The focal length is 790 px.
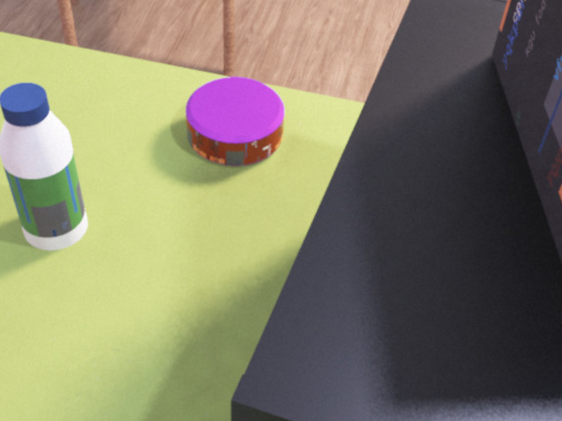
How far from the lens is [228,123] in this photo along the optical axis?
0.665 metres

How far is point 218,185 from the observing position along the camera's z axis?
26.20 inches

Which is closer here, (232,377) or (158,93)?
(232,377)

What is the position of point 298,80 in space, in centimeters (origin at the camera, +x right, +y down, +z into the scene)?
(4.7, -34.4, 208.2)

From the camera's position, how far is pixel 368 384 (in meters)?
0.306

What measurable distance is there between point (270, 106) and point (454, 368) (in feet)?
1.338

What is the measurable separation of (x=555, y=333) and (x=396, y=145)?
0.406 feet

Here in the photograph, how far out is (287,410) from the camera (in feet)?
0.973

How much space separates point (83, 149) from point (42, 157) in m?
0.144

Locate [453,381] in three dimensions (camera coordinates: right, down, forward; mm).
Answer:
(67, 67, 308)

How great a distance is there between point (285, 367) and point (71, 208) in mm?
330

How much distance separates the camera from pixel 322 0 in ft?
7.661

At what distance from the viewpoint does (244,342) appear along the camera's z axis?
1.854 ft

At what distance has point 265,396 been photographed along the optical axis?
0.985 feet

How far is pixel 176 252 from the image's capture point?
61.7 centimetres
